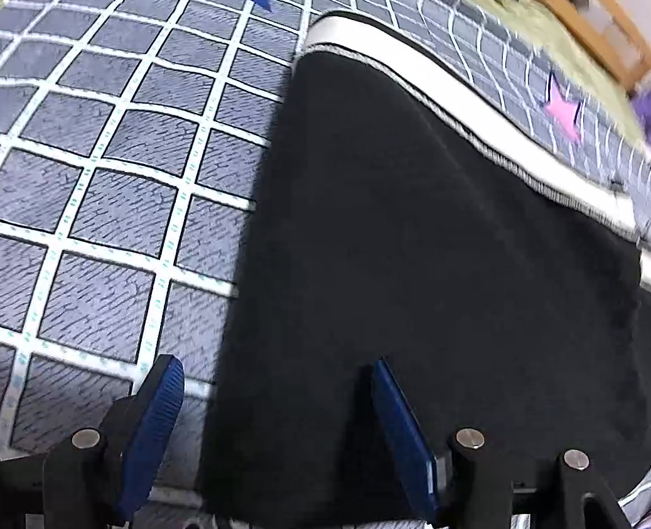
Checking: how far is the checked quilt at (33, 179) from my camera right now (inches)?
4.8 inches
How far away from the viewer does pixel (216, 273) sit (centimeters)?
14.3 centimeters
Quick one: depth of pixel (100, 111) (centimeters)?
14.7 centimeters
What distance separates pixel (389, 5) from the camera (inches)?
13.0 inches
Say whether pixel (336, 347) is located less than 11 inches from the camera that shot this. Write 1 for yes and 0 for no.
1
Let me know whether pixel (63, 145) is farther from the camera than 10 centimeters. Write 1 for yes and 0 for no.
1
